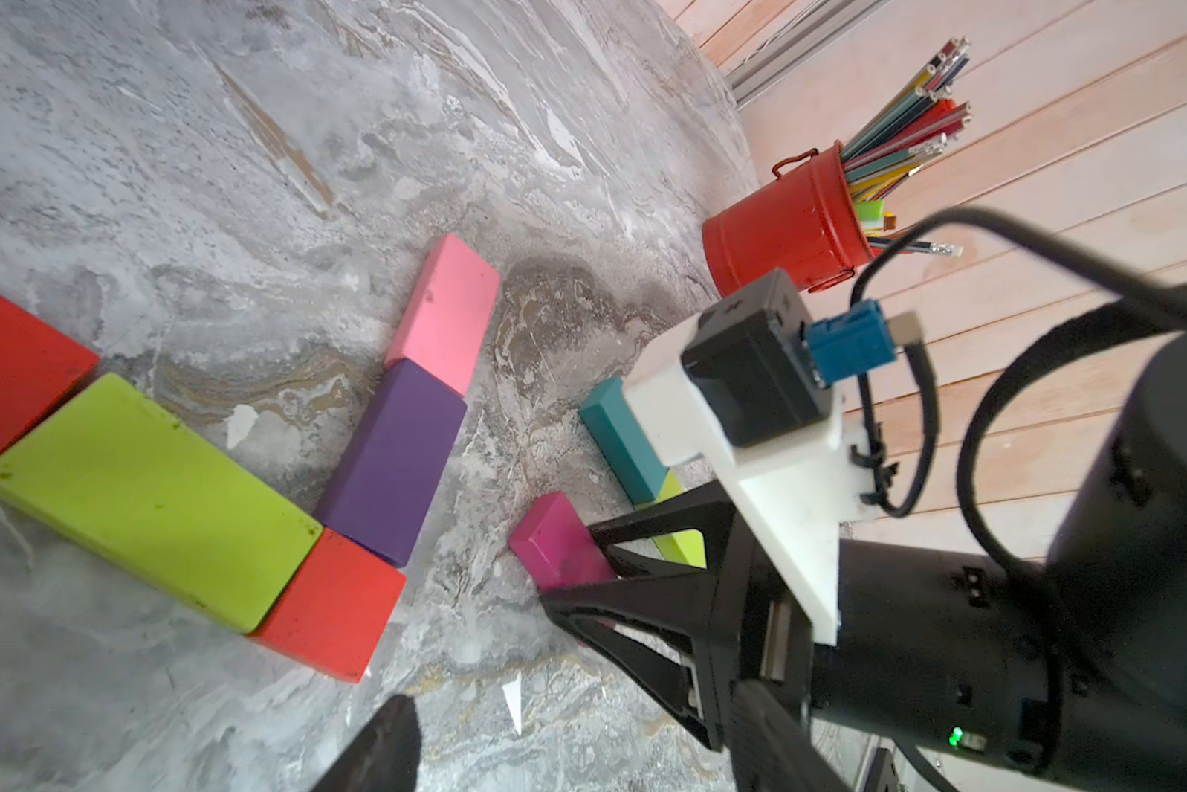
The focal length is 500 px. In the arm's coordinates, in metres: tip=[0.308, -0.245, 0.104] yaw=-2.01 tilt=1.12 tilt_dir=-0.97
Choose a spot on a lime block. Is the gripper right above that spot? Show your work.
Lime block: at (154, 500)
Where the gripper would land: (361, 692)
Offset right in the image ~ -0.064 m
Offset up in the image ~ 0.040 m
Image right, in the arm's axes = (cos(yaw), sin(yaw)) = (cos(-2.01), sin(-2.01)) = (-0.425, -0.905)
Image up, in the arm's axes = (-sin(yaw), cos(yaw)) = (0.905, -0.425)
Move = offset right * image right + offset up * image up = -0.064 * (-0.425, -0.905) + 0.040 * (0.905, -0.425) = (0.063, 0.041) m
Goal = tip + move = (0.308, -0.245) + (0.063, 0.041) = (0.371, -0.204) m
Length of the move = sqrt(0.063**2 + 0.041**2) = 0.075 m
Lined up (within 0.02 m)? 0.075 >= 0.02, so no
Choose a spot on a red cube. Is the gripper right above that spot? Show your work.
Red cube: at (329, 601)
Where the gripper would land: (361, 692)
Offset right in the image ~ -0.020 m
Offset up in the image ~ 0.022 m
Image right, in the arm's axes = (cos(yaw), sin(yaw)) = (cos(-2.01), sin(-2.01)) = (-0.425, -0.905)
Image up, in the arm's axes = (-sin(yaw), cos(yaw)) = (0.905, -0.425)
Move = offset right * image right + offset up * image up = -0.020 * (-0.425, -0.905) + 0.022 * (0.905, -0.425) = (0.028, 0.009) m
Goal = tip + move = (0.308, -0.245) + (0.028, 0.009) = (0.336, -0.236) m
Length of the move = sqrt(0.028**2 + 0.009**2) = 0.029 m
Lined up (within 0.02 m)? 0.029 >= 0.02, so no
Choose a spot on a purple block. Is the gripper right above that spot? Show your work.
Purple block: at (392, 460)
Where the gripper would land: (361, 692)
Offset right in the image ~ -0.010 m, after correcting for the viewing angle (in raw pixels, the point is right of the landing spot)
Offset up in the image ~ 0.063 m
Image right, in the arm's axes = (cos(yaw), sin(yaw)) = (cos(-2.01), sin(-2.01)) = (-0.425, -0.905)
Image up, in the arm's axes = (-sin(yaw), cos(yaw)) = (0.905, -0.425)
Move = offset right * image right + offset up * image up = -0.010 * (-0.425, -0.905) + 0.063 * (0.905, -0.425) = (0.061, -0.018) m
Goal = tip + move = (0.308, -0.245) + (0.061, -0.018) = (0.369, -0.263) m
Length of the move = sqrt(0.061**2 + (-0.018)**2) = 0.064 m
Lined up (within 0.02 m)? 0.064 >= 0.02, so no
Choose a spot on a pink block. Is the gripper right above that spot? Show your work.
Pink block: at (450, 312)
Where the gripper would land: (361, 692)
Offset right in the image ~ 0.003 m
Offset up in the image ~ 0.122 m
Image right, in the arm's axes = (cos(yaw), sin(yaw)) = (cos(-2.01), sin(-2.01)) = (-0.425, -0.905)
Image up, in the arm's axes = (-sin(yaw), cos(yaw)) = (0.905, -0.425)
Move = offset right * image right + offset up * image up = 0.003 * (-0.425, -0.905) + 0.122 * (0.905, -0.425) = (0.109, -0.055) m
Goal = tip + move = (0.308, -0.245) + (0.109, -0.055) = (0.417, -0.300) m
Length of the move = sqrt(0.109**2 + (-0.055)**2) = 0.122 m
Lined up (within 0.02 m)? 0.122 >= 0.02, so no
